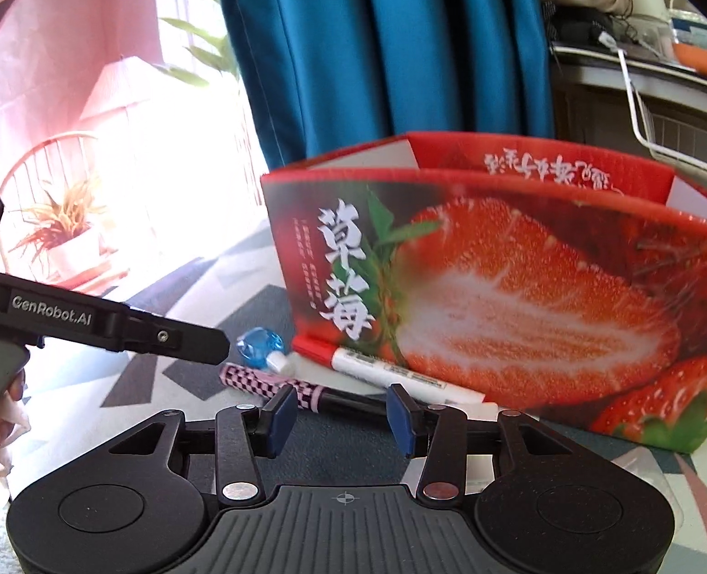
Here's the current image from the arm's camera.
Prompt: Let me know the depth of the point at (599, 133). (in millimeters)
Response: About 663 millimeters.

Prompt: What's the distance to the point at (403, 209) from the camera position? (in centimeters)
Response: About 15.6 centimeters.

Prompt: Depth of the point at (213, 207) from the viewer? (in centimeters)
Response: About 81.3 centimeters.

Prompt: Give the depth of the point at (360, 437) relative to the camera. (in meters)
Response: About 0.176 meters.

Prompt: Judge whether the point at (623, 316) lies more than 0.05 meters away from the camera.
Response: Yes.

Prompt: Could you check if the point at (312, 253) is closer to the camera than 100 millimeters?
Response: No.

